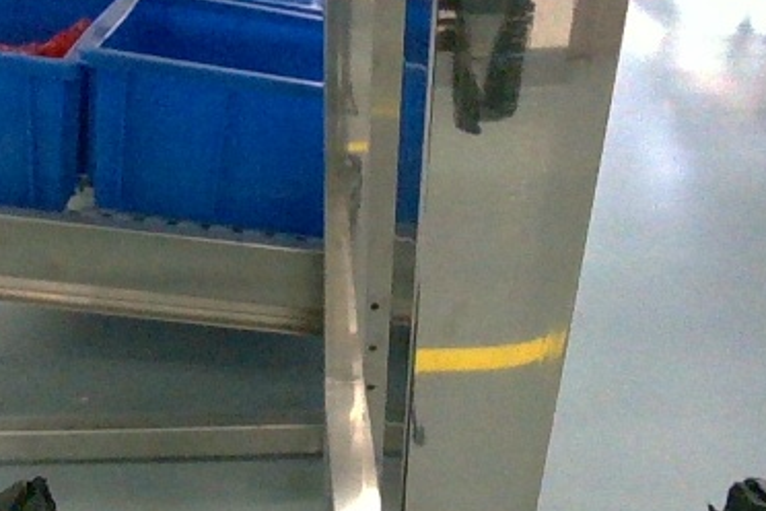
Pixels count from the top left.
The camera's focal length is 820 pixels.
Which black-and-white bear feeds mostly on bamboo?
The giant panda

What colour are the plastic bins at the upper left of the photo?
The plastic bins are blue.

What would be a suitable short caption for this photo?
Plastic bins on a rack beside a shiny metal panel

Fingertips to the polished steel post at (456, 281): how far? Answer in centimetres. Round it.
9 cm

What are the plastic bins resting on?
A metal rack

